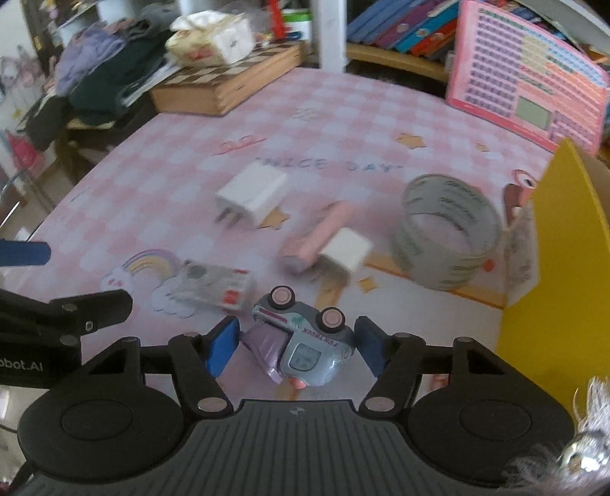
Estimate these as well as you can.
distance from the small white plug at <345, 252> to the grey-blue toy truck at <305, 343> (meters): 0.082
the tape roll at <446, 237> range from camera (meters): 0.223
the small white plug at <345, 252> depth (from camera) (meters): 0.191
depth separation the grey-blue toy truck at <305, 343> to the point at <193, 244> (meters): 0.106
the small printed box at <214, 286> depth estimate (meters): 0.191
